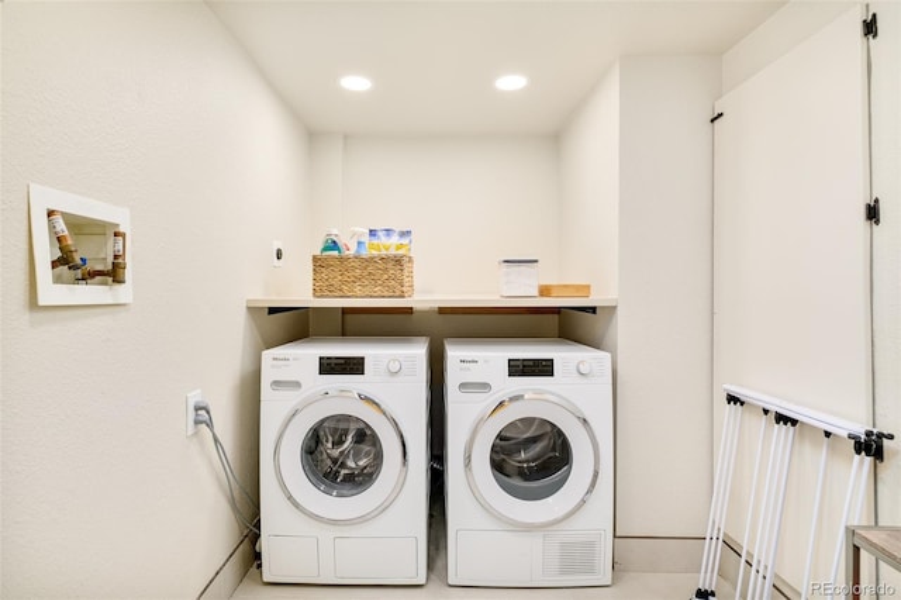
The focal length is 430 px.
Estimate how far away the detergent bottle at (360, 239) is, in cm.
208.6
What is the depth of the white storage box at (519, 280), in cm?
198.6
